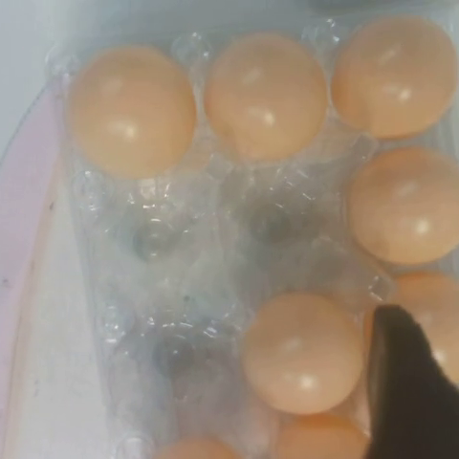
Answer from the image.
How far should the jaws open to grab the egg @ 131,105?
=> 4.1 cm
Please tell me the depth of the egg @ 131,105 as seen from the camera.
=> 17.8 cm
